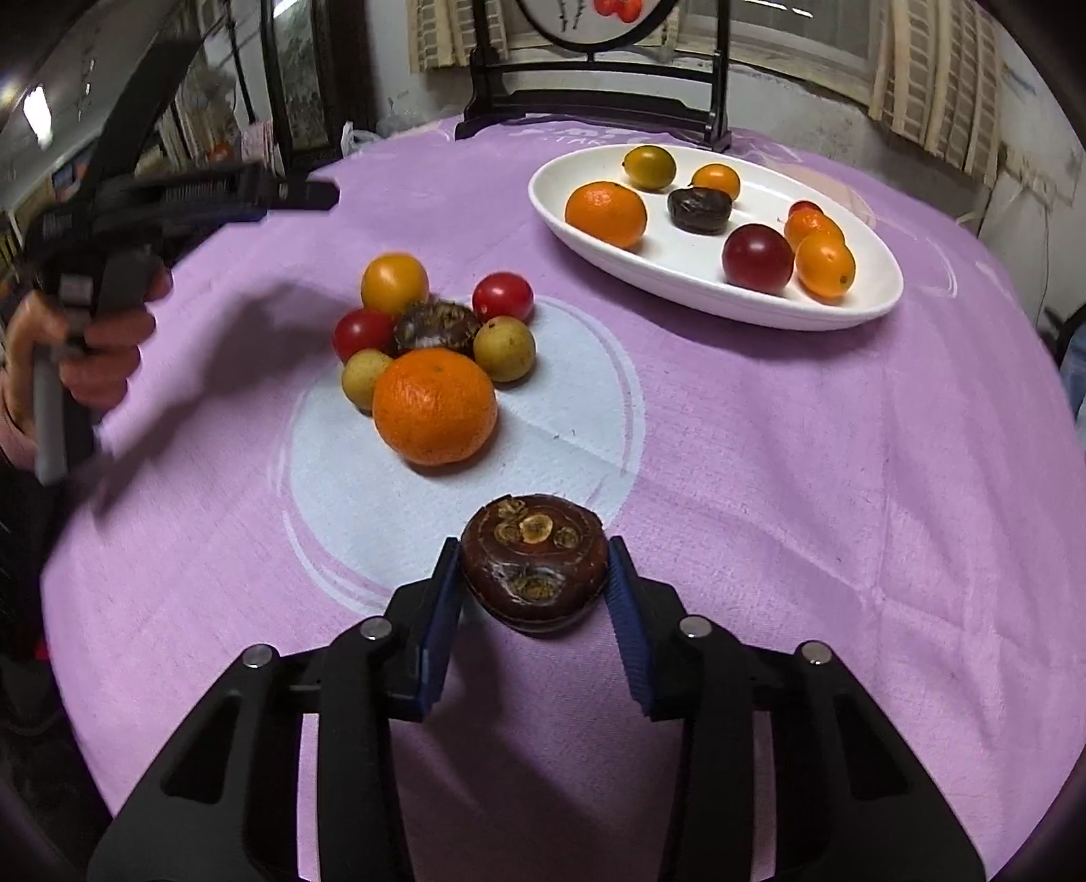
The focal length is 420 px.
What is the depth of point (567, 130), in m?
0.426
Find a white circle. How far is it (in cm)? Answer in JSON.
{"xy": [571, 427], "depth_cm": 15.7}
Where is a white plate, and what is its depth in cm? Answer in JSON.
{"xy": [653, 267], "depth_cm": 15.9}
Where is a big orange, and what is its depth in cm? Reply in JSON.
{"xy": [435, 402], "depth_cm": 13.0}
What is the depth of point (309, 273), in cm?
25.4
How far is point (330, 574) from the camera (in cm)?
12.5
